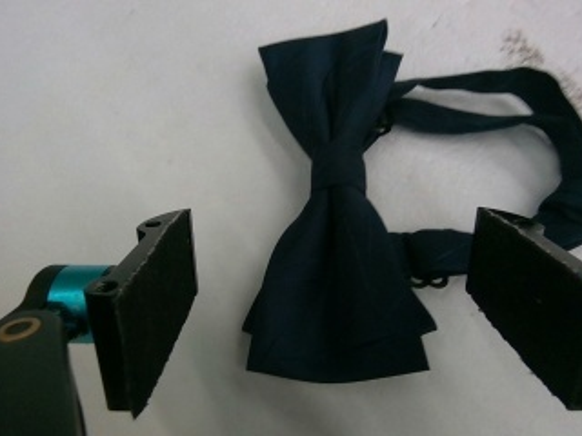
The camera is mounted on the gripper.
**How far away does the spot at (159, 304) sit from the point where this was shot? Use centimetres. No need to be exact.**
Approximately 8 centimetres.

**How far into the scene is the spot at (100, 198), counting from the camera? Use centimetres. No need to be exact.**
Estimated at 14 centimetres.

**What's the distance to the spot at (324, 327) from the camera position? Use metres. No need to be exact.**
Approximately 0.12 metres.

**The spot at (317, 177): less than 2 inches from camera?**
no

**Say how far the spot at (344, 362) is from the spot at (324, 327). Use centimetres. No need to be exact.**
About 1 centimetre, straight-line.

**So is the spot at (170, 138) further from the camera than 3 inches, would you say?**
yes

